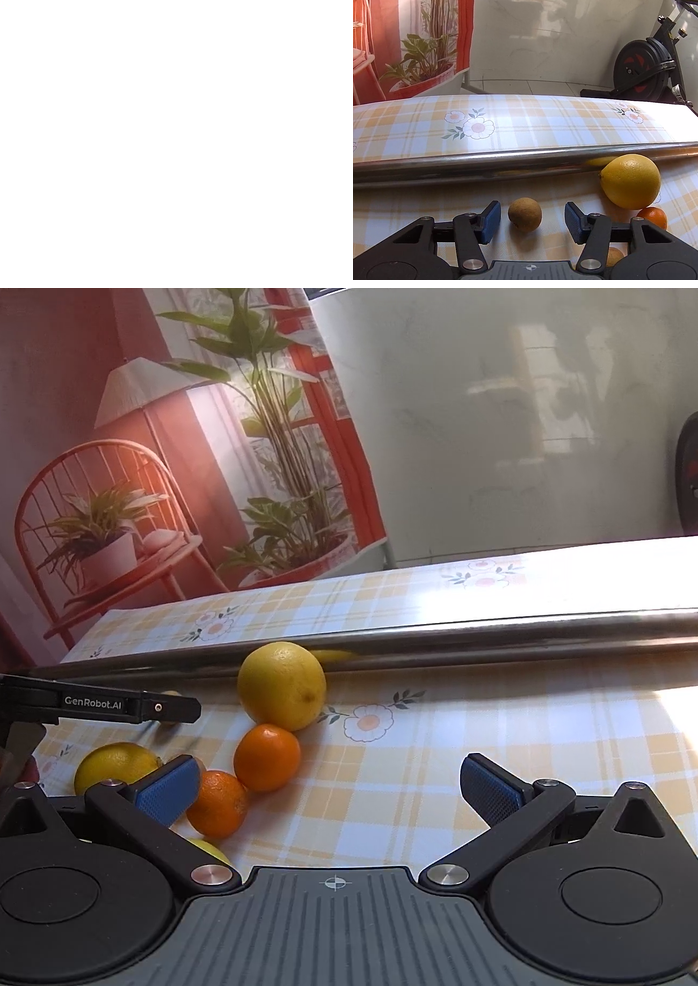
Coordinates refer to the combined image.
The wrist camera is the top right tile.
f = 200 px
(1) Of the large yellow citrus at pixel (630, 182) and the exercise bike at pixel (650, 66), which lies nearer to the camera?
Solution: That would be the large yellow citrus.
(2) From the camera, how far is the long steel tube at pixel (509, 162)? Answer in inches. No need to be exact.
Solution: 7 in from the camera.
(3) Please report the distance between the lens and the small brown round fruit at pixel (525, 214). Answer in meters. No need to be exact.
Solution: It's 0.15 m away.
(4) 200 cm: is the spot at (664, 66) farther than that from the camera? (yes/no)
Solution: No.
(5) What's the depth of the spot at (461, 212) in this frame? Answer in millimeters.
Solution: Roughly 159 mm.
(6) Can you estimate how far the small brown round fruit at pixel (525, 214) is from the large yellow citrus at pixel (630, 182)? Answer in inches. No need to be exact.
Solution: Looks like 4 in.
